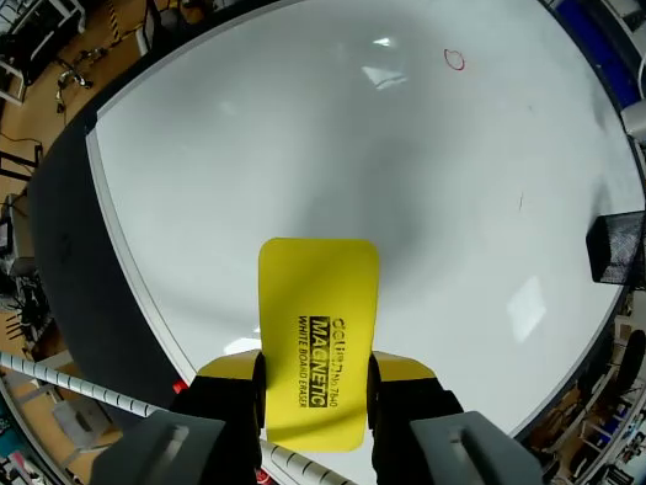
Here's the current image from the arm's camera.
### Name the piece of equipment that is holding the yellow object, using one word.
gripper

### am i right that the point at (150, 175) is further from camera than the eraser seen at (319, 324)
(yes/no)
yes

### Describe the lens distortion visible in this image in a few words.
strong fisheye distortion

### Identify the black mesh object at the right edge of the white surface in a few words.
a black mesh holder

